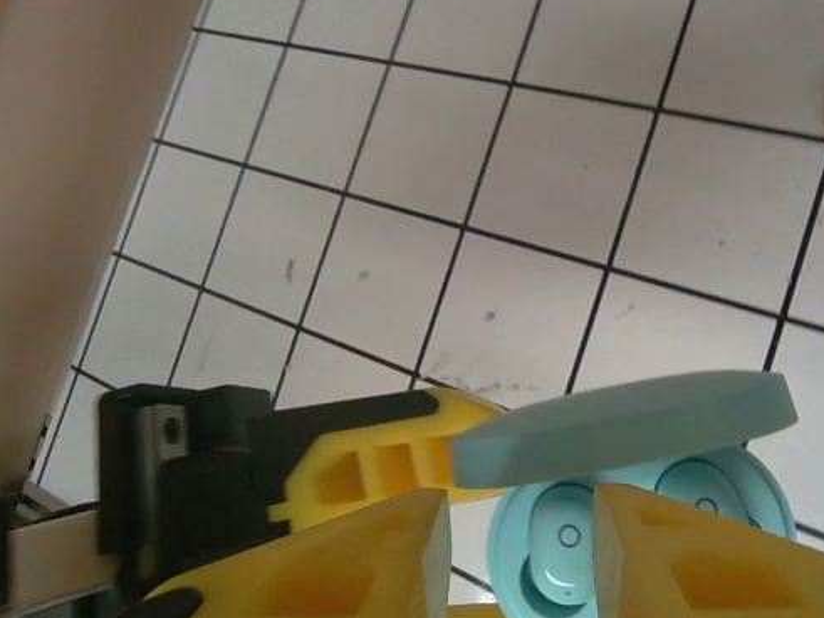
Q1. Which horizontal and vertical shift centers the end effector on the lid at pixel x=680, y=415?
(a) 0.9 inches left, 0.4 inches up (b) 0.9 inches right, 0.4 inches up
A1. (b) 0.9 inches right, 0.4 inches up

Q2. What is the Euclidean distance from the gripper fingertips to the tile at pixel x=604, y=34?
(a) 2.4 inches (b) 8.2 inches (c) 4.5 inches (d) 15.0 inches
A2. (d) 15.0 inches

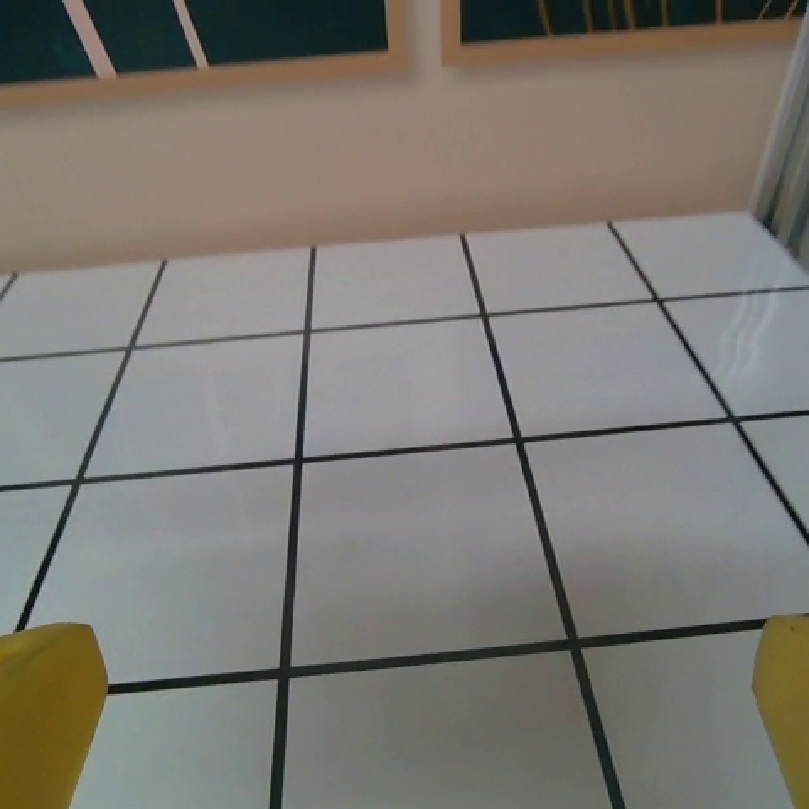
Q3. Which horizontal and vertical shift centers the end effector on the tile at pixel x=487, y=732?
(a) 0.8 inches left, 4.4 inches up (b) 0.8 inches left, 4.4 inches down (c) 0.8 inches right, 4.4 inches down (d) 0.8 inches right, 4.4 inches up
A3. (c) 0.8 inches right, 4.4 inches down

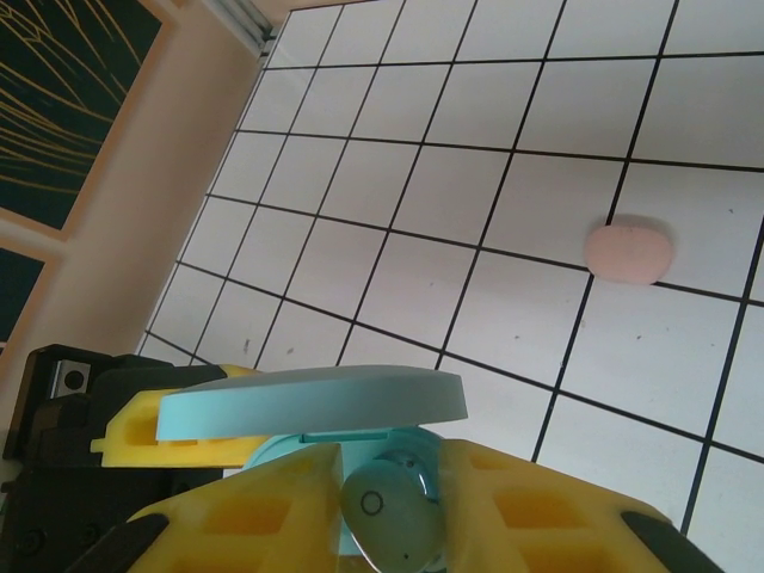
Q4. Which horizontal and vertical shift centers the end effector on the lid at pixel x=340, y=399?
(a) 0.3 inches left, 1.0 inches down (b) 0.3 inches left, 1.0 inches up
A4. (b) 0.3 inches left, 1.0 inches up

